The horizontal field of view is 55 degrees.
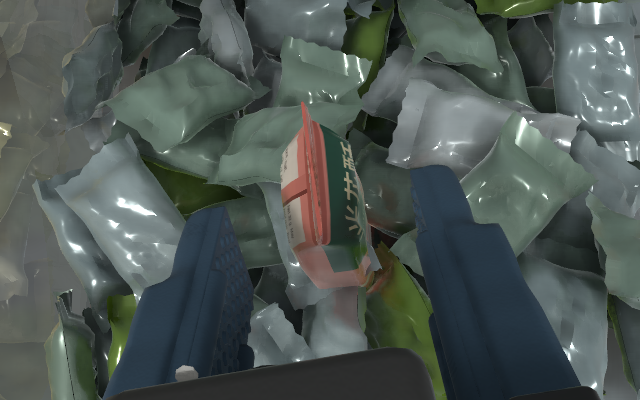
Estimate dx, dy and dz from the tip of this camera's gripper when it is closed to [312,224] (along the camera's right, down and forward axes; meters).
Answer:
(-0.004, -0.002, 0.002)

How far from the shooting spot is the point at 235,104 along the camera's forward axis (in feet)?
0.766

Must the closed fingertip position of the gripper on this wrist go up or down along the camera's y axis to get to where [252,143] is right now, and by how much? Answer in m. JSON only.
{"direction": "up", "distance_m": 0.028}

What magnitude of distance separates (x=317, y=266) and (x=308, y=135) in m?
0.041

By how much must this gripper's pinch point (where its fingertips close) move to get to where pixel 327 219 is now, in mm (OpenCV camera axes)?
(0, -3, 3)

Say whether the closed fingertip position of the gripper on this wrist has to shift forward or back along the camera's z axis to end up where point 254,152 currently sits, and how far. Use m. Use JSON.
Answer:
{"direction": "forward", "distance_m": 0.049}

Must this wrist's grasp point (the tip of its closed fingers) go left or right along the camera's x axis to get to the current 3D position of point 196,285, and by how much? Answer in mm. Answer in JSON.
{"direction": "left", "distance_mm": 27}

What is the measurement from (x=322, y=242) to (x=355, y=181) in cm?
2.5

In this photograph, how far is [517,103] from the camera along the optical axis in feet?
0.754

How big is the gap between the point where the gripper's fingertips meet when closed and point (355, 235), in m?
0.012

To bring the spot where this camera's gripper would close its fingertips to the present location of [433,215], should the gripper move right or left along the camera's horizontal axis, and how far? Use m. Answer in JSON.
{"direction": "right", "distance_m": 0.022}

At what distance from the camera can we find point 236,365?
0.133 metres

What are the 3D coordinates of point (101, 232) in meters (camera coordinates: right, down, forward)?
(-0.076, 0.011, 0.212)

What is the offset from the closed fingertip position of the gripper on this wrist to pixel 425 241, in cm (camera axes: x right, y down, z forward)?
(1.9, 0.0, -3.5)

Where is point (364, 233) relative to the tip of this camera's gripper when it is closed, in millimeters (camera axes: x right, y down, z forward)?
(11, 2, 25)

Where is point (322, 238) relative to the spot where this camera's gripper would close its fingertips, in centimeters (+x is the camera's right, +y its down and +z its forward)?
(-0.1, 0.1, -0.3)

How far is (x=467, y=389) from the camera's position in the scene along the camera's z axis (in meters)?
0.089

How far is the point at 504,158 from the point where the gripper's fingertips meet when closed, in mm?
69

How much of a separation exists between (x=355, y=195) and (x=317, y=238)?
0.023 m

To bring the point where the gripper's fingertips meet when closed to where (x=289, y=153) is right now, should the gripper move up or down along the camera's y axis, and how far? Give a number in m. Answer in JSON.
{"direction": "up", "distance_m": 0.022}
